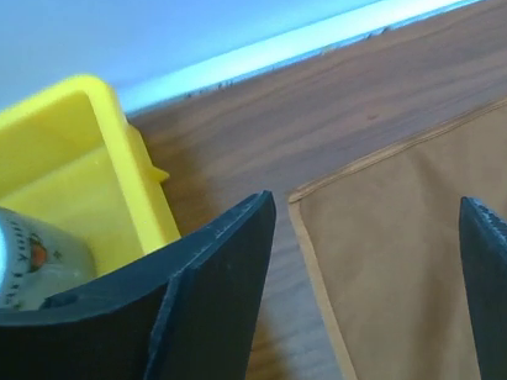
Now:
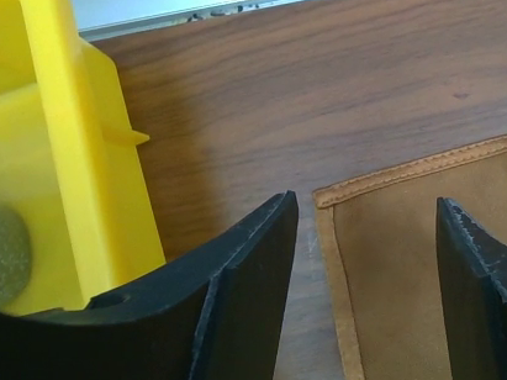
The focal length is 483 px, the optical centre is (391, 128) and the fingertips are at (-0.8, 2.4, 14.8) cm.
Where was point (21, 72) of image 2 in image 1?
[80, 146]
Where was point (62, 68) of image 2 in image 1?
[119, 132]
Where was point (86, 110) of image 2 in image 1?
[136, 154]
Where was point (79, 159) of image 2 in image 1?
[138, 192]
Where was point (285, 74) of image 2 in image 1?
[255, 122]
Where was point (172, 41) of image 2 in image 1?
[177, 112]
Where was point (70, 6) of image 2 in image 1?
[117, 96]
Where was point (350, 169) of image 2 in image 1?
[307, 175]
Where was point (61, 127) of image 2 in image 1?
[123, 172]
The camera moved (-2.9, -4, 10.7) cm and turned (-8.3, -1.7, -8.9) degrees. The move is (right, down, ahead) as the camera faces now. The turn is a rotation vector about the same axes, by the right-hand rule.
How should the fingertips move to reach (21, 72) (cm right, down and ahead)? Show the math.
In image 1: (80, 146)
Lens distortion: small
With the camera's turn undone = (80, 146) rotated by (8.3, 1.7, 8.9) degrees = (103, 29)
Disparity in x = 103 - 21 = 82 px
Pixels from centre = 103 - 391 = -288 px
Depth = (focal length · move right - pixels from centre · move ahead) / disparity = (483 · (-2.9) - (-288) · 10.7) / 82 = (-1400.7 - (-3081.6)) / 82 = 1680.9 / 82 = 20.5 cm
Right of the camera ≈ -16.0 cm
Down from the camera ≈ -2.4 cm
From the fingertips = (right, down, depth) - fingertips = (-16.0, -2.4, 20.5) - (-0.8, 2.4, 14.8) = (-15.2, -4.8, 5.7) cm
Between the fingers? no
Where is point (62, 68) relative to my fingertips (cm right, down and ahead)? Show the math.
In image 1: (119, 132)
Lens distortion: small
With the camera's turn undone = (119, 132) rotated by (8.3, 1.7, 8.9) degrees = (142, 21)
Disparity in x = 142 - 62 = 80 px
Pixels from centre = 142 - 391 = -249 px
Depth = (focal length · move right - pixels from centre · move ahead) / disparity = (483 · (-2.9) - (-249) · 10.7) / 80 = (-1400.7 - (-2664.3)) / 80 = 1263.6 / 80 = 15.8 cm
Right of the camera = (x - centre x) · depth / focal length = (62 - 391) · 15.8 / 483 = -10.8 cm
Down from the camera = (y - centre y) · depth / focal length = (68 - 128) · 15.8 / 483 = -2.0 cm
From the fingertips = (right, down, depth) - fingertips = (-10.8, -2.0, 15.8) - (-0.8, 2.4, 14.8) = (-10.0, -4.4, 1.0) cm
Between the fingers? no
